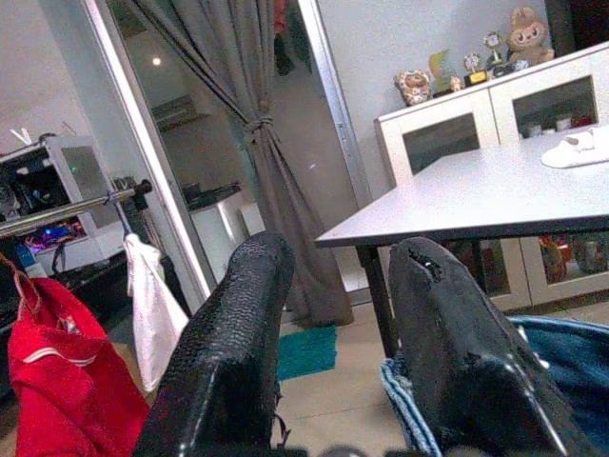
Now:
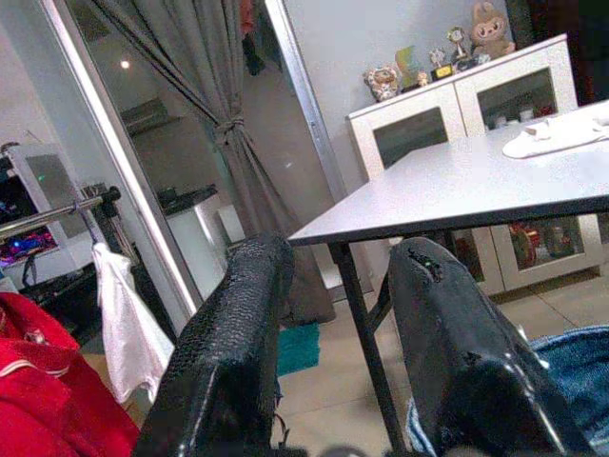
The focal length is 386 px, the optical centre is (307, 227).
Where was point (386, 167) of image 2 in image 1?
[415, 172]
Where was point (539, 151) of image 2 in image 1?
[580, 162]
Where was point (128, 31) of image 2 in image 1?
[164, 29]
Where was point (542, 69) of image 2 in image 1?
[584, 78]
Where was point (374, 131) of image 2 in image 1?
[403, 136]
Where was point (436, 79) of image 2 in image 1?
[469, 84]
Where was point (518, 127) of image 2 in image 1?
[554, 136]
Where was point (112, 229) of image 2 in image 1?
[142, 221]
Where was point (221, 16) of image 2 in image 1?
[255, 16]
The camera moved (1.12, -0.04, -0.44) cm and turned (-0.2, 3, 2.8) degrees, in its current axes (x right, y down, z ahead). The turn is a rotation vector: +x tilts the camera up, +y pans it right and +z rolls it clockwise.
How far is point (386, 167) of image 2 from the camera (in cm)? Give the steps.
In image 1: (415, 172)
Lens distortion: small
Corrected for the turn = (415, 172) rotated by (0.2, -3, -2.8) degrees = (391, 167)
Parallax in x = 391 - 386 = 5 px, too small to triangulate
Estimated depth ≈ 130.4 cm
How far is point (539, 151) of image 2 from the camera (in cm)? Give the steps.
In image 1: (580, 162)
Lens distortion: small
Corrected for the turn = (580, 162) rotated by (0.2, -3, -2.8) degrees = (548, 151)
Parallax in x = 548 - 539 = 9 px, too small to triangulate
Estimated depth ≈ 65.9 cm
